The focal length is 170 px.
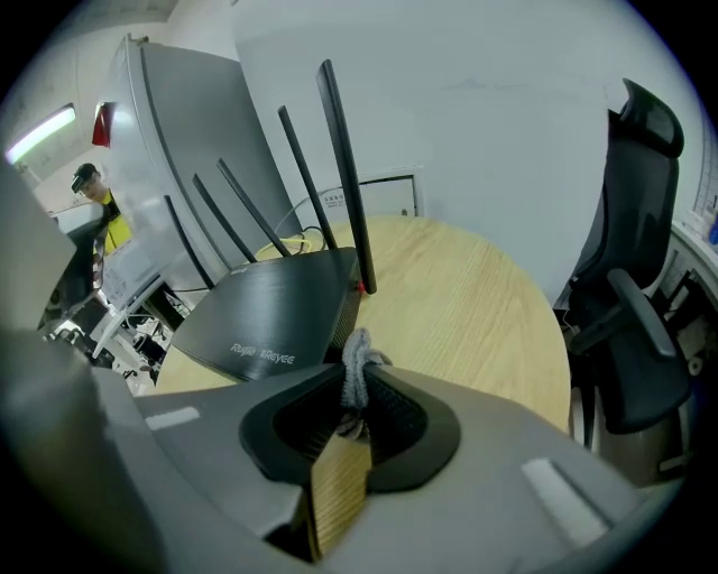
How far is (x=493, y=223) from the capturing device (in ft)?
1.046

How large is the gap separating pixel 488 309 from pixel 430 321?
0.059m

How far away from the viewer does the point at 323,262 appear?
186 mm

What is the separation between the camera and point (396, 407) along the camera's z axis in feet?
0.227

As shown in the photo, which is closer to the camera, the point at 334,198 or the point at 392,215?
the point at 392,215

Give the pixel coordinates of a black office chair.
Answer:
(628, 279)

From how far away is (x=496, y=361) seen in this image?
0.101 m

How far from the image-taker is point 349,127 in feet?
0.997

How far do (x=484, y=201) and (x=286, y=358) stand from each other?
1.445 feet

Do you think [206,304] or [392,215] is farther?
[392,215]

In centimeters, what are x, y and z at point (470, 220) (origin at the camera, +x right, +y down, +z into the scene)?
(26.3, -14.5, 34.1)

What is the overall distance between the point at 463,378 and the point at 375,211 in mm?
390

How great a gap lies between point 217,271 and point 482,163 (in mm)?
672

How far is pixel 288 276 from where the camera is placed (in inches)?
7.21

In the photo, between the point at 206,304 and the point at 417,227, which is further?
the point at 417,227

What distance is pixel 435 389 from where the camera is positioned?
6.8 cm

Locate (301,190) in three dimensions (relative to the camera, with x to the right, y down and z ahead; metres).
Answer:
(-0.173, -0.281, 0.463)

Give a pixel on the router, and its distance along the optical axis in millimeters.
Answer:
(269, 316), 137 millimeters

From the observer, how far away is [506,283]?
15.0 cm
